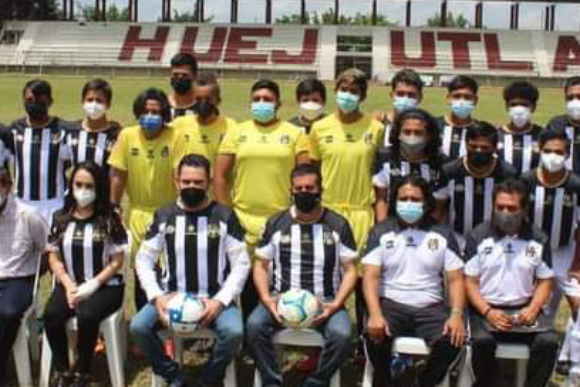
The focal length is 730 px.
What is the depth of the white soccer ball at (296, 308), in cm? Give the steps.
Opposite edges: (276, 308), (320, 308)
Actual size ≈ 26.5 cm
Size in pixels = 320 − 276 = 44 px
Depth = focal length × actual size ÷ size in pixels = 730 × 26.5 ÷ 44 = 439.7 cm
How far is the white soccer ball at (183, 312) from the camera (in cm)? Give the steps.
Opposite edges: (186, 292), (186, 332)
Actual size ≈ 24.1 cm
Size in pixels = 332 − 292 = 40 px
Depth = focal length × actual size ÷ size in pixels = 730 × 24.1 ÷ 40 = 439.8 cm
